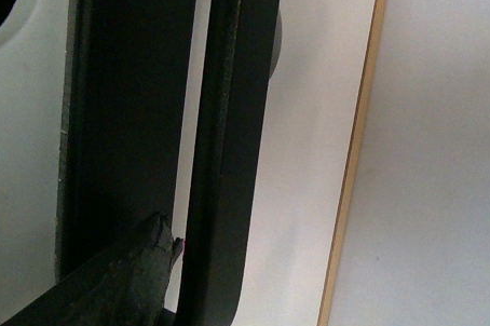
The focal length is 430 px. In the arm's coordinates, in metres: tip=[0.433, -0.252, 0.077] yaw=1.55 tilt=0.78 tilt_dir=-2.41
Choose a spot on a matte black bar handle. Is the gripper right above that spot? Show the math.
Matte black bar handle: at (235, 109)
Spot straight below the gripper: (473, 209)
Gap right in the picture ≈ -0.004 m
Gap up in the picture ≈ 0.028 m
Picture right, in the arm's axes = (cos(yaw), sin(yaw)) = (cos(1.55), sin(1.55)) = (0.021, 1.000)
Picture up, in the arm's axes = (-sin(yaw), cos(yaw)) = (-1.000, 0.021)
Move = gap right × picture right + gap up × picture up = -0.004 × (0.021, 1.000) + 0.028 × (-1.000, 0.021) = (-0.028, -0.003) m
Target = tip + move = (0.433, -0.252) + (-0.028, -0.003) = (0.405, -0.255) m
Distance to move = √((-0.028)² + (-0.003)²) = 0.028 m
Lined up (within 0.02 m)? 0.028 ≥ 0.02, so no
